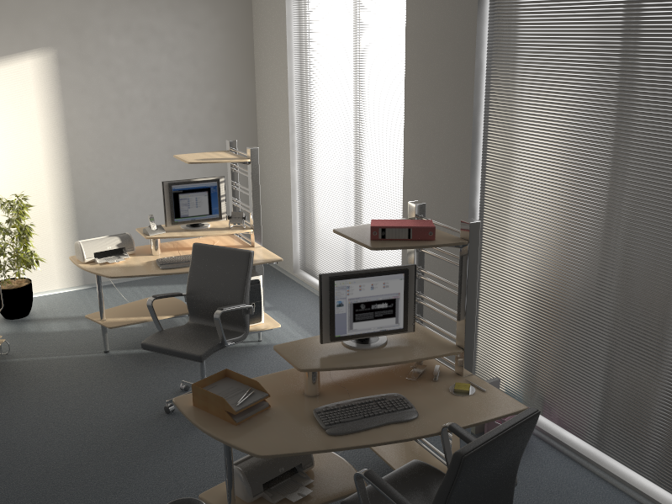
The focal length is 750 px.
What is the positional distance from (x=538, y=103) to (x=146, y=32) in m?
4.30

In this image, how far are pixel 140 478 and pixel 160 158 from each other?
4017 millimetres

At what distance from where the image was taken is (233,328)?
514 centimetres

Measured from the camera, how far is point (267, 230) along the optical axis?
8.17m

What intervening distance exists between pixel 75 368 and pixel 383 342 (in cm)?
292

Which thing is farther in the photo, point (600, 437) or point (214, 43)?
point (214, 43)

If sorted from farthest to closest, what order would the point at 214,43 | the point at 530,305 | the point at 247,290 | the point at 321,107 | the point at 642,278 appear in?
the point at 214,43 > the point at 321,107 > the point at 247,290 > the point at 530,305 > the point at 642,278

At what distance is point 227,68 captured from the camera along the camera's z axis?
25.2 ft

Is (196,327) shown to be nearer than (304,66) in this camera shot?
Yes

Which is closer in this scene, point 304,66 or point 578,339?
point 578,339

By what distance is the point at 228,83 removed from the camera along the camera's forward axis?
7730 millimetres

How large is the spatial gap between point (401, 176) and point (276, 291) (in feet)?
6.96

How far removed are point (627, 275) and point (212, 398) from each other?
2.28 meters

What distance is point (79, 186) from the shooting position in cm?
726

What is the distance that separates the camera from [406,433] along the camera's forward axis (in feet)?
11.0

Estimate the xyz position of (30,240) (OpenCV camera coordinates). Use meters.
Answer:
(-2.76, -0.11, 6.76)

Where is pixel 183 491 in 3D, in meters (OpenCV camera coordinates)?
(-0.86, 1.35, 4.19)

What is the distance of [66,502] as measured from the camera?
162 inches

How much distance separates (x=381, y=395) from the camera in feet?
12.0

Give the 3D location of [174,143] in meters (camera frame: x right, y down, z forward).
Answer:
(-1.64, -1.10, 7.61)

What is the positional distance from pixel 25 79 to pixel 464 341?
5.00 m

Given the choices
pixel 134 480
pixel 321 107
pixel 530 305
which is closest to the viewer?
pixel 134 480

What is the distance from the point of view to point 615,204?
13.2ft
